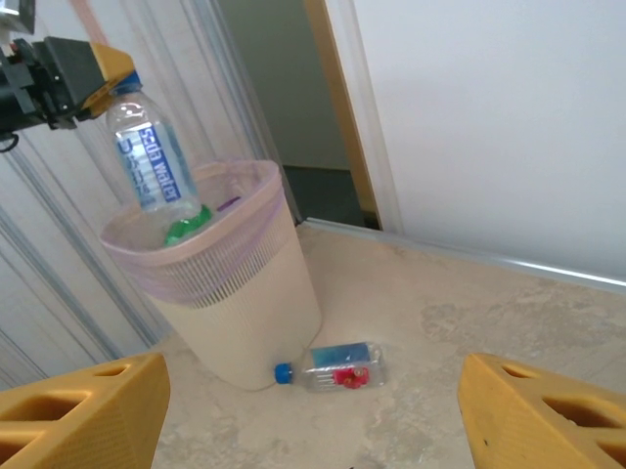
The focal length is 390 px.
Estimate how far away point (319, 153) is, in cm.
315.7
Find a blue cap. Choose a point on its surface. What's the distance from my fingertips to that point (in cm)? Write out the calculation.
Where the fingertips would meet: pixel (313, 371), depth ≈ 9.4 cm
Blue cap: pixel (131, 83), depth ≈ 37.9 cm
Ahead = object depth - fingertip depth = 37.9 - 9.4 = 28.5 cm
Right of the fingertips ≈ -17.8 cm
Down from the fingertips ≈ -18.1 cm
Straight-line distance = √(ahead² + right² + down²) = √(28.5² + (-17.8)² + (-18.1)²) = 38.2 cm
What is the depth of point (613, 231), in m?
0.613
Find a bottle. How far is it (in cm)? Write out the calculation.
Position in the image: (350, 365)
Edges: (275, 374), (383, 362)
Size in the image = √((383 - 275)² + (374 - 362)²) = 109 px
Actual size ≈ 16.4 cm
Distance = focal length · actual size / size in the image = 390 · 16.4 / 109 = 58.7 cm
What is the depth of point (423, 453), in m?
0.463
